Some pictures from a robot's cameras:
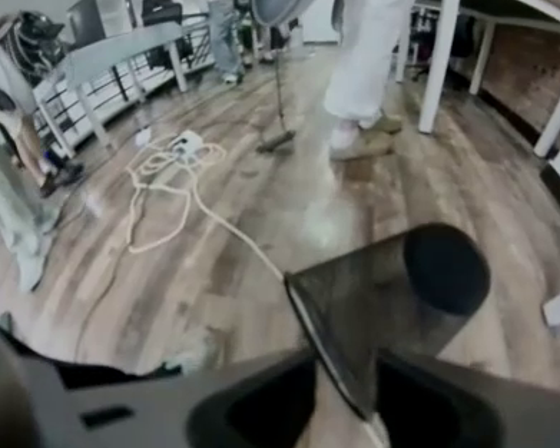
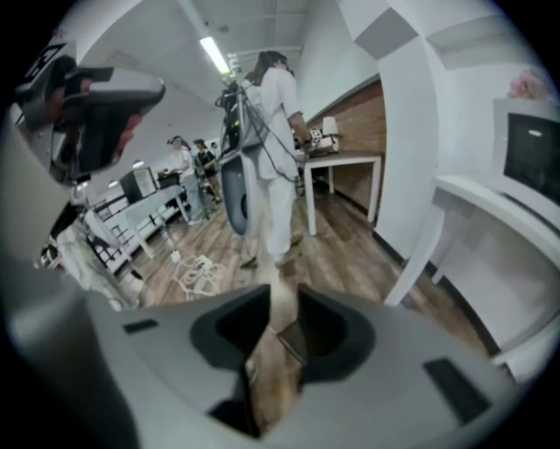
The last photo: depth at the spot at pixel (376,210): 127 cm.
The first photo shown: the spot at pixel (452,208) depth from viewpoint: 51 cm.
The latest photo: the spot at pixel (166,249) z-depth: 153 cm.
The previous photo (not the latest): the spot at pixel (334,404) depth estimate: 29 cm.
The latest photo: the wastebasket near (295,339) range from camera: 56 cm.
